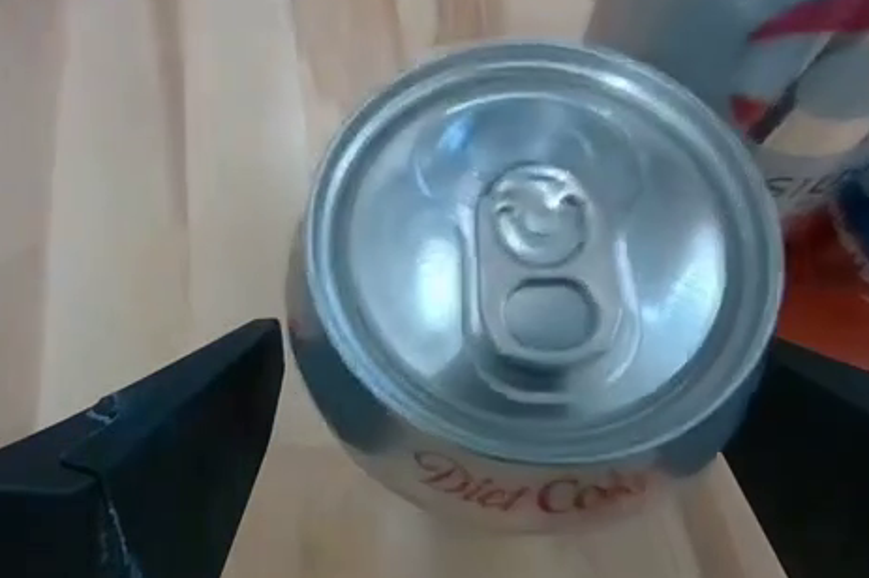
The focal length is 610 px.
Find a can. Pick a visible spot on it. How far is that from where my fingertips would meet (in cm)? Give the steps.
Where the fingertips would meet: at (500, 351), depth ≈ 10.9 cm
Can: at (535, 271), depth ≈ 7.3 cm
Ahead = object depth − fingertip depth = 7.3 − 10.9 = -3.6 cm
Right of the fingertips ≈ 0.1 cm
Down from the fingertips ≈ -1.6 cm
Total distance = √(ahead² + right² + down²) = √((-3.6)² + 0.1² + (-1.6)²) = 3.9 cm
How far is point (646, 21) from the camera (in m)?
0.092
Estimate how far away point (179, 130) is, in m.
0.222
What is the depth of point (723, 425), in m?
0.073
